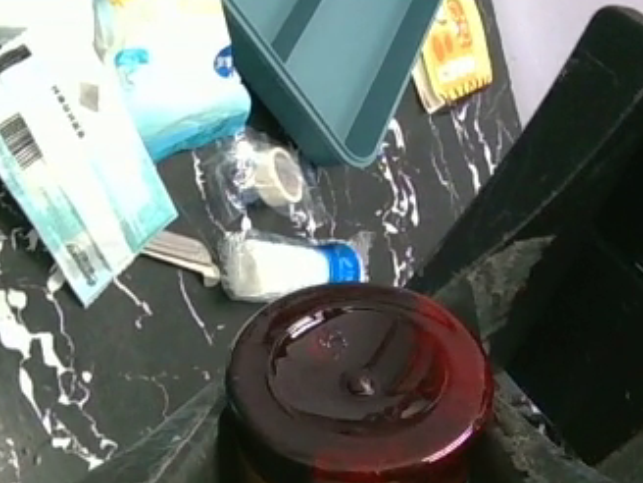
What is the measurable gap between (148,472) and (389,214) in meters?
0.422

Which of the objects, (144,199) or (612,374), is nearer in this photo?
(612,374)

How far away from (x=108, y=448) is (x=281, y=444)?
0.758 ft

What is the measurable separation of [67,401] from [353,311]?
0.210 metres

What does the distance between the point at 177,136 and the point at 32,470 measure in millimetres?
153

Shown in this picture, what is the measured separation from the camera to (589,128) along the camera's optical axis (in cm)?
16.5

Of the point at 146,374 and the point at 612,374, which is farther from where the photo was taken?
the point at 146,374

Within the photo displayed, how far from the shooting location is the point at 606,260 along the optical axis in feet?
0.592

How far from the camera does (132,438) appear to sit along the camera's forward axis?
1.085 ft

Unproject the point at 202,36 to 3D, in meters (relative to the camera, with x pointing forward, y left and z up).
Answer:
(0.344, 0.051, 0.088)

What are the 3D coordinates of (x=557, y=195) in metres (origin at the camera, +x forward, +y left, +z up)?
(0.165, -0.051, 0.010)

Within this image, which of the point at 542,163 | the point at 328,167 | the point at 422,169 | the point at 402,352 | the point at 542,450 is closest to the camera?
the point at 542,450

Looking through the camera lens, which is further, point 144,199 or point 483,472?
point 144,199

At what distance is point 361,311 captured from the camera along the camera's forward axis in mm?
136

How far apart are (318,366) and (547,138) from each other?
8.0cm

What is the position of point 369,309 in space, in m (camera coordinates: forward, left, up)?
(0.137, -0.009, -0.012)

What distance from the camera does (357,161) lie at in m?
0.442

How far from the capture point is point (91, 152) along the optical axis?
310mm

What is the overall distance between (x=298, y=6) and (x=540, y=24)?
341mm

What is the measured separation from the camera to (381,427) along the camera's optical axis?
115 mm

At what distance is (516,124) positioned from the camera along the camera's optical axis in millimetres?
697

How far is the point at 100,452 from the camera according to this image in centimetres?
31.8

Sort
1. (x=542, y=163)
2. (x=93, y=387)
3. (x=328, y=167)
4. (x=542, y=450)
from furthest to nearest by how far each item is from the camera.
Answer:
(x=328, y=167), (x=93, y=387), (x=542, y=163), (x=542, y=450)
